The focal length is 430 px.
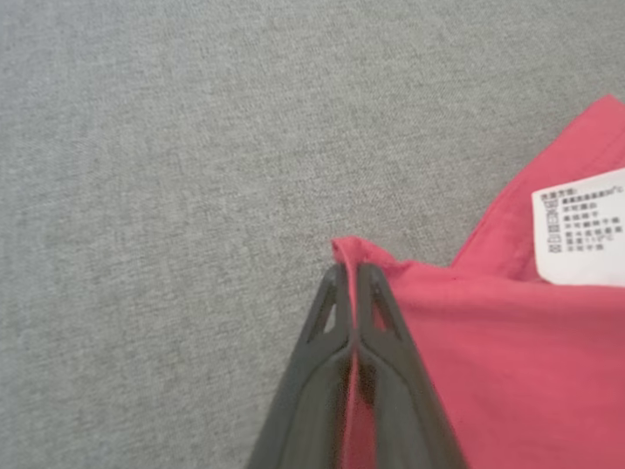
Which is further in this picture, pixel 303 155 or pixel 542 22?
pixel 542 22

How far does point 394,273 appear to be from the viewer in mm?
110

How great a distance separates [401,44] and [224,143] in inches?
3.24

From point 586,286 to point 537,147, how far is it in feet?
0.209

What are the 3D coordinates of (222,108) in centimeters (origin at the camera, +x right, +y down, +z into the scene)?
(-3.1, -4.3, 15.0)

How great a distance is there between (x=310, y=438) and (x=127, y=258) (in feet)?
0.277

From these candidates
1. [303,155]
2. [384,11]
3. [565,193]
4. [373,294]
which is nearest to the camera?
[373,294]

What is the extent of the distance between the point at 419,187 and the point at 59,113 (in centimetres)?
12.2

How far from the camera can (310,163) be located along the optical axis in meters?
0.139

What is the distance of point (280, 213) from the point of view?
13.1 cm

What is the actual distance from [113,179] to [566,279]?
0.133m

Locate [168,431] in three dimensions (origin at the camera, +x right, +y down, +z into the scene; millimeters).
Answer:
(-34, 47, 104)

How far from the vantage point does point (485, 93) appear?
15.5cm

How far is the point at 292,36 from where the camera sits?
0.169m

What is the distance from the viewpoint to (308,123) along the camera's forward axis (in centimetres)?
14.7

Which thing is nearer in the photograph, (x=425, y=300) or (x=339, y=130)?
(x=425, y=300)

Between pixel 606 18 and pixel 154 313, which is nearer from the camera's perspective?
pixel 154 313

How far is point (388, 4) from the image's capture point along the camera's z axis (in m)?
0.180

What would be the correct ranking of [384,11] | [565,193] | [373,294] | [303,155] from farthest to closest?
1. [384,11]
2. [303,155]
3. [565,193]
4. [373,294]

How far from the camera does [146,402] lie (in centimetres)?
10.7

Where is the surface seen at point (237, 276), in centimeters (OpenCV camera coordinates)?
(-2.1, 1.2, 12.2)

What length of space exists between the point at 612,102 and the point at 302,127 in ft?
0.342

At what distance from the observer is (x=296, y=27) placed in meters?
0.172
